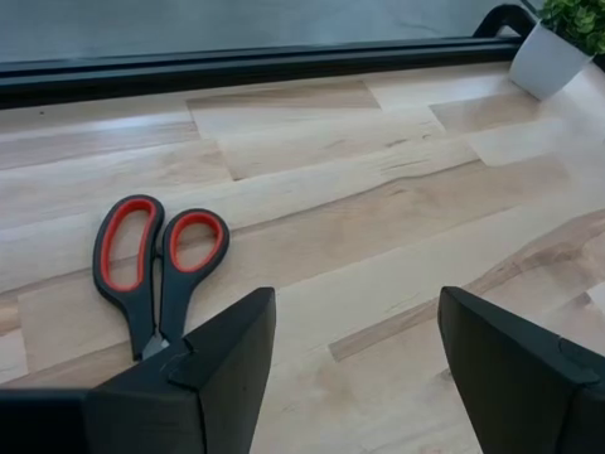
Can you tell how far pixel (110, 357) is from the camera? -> 21.6 centimetres
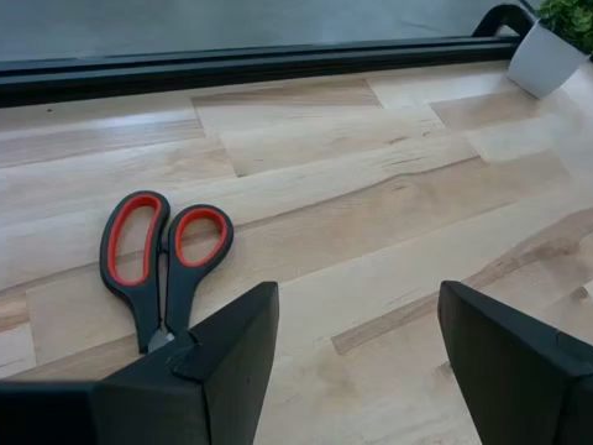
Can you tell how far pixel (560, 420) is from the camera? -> 5.8 centimetres
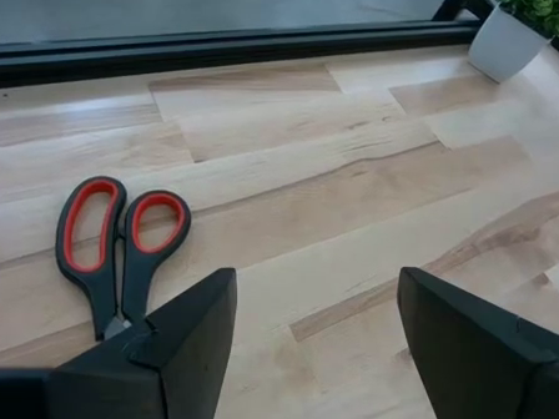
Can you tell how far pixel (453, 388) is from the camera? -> 7.9 centimetres
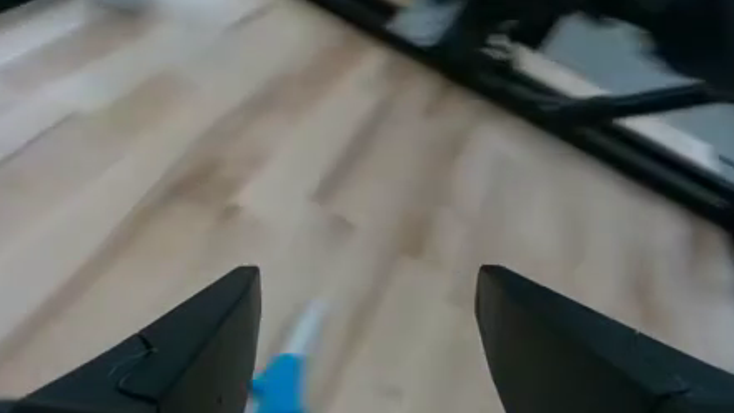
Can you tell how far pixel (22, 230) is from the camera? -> 32.8 centimetres
